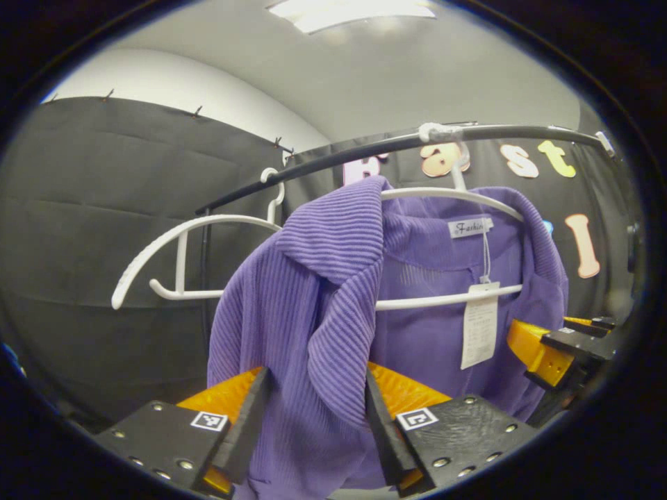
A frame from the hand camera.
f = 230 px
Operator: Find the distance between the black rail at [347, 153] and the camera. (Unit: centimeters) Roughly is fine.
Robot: roughly 25 cm
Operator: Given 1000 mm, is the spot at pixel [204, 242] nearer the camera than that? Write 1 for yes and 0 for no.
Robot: 1
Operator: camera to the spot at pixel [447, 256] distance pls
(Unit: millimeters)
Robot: roughly 175 mm
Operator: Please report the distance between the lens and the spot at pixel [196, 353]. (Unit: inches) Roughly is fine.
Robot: roughly 28 in
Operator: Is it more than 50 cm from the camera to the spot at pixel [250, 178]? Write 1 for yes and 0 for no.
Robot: 1
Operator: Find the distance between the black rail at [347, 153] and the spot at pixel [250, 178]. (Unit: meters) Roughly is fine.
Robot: roughly 1.06 m
